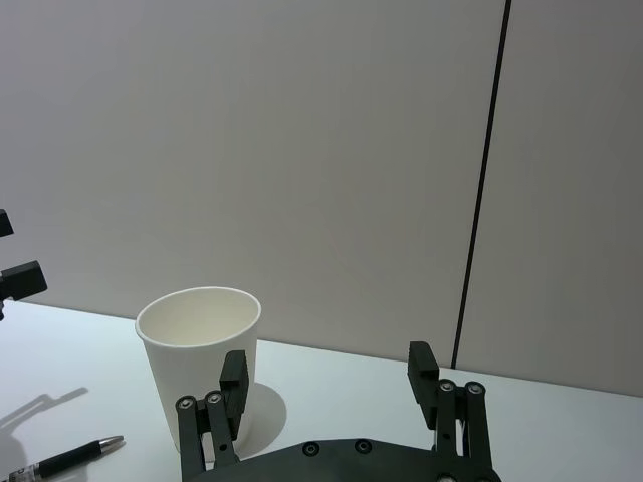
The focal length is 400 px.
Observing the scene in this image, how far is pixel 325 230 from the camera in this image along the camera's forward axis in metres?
0.402

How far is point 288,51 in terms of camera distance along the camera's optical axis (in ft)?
1.152

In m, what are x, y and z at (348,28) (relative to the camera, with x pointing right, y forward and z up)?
(0.024, 0.332, 0.180)

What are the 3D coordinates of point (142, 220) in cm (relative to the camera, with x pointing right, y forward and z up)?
(-20.4, 45.5, 2.4)

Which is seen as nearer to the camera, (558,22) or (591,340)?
(558,22)

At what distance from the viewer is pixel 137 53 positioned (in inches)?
15.27

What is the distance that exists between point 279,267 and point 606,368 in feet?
1.100

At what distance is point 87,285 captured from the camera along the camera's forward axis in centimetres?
51.1

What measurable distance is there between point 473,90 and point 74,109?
16.02 inches

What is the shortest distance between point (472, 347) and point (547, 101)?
0.240 m

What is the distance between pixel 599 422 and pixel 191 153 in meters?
0.462

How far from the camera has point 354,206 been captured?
0.385 metres

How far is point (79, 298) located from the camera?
523mm

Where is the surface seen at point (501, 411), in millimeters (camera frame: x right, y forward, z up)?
(168, 360, -156)

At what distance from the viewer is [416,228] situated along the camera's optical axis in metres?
0.376

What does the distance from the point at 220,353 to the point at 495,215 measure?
260 mm

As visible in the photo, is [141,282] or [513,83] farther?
[141,282]

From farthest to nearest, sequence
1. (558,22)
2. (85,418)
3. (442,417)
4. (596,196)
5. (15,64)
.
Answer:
(15,64)
(85,418)
(596,196)
(558,22)
(442,417)

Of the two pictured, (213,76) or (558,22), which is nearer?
(558,22)

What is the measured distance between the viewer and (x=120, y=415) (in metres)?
0.356

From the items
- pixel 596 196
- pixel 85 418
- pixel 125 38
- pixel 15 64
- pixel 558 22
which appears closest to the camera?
pixel 558 22

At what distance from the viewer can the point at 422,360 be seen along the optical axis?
0.495ft

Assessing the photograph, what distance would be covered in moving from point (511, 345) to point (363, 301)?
6.04 inches
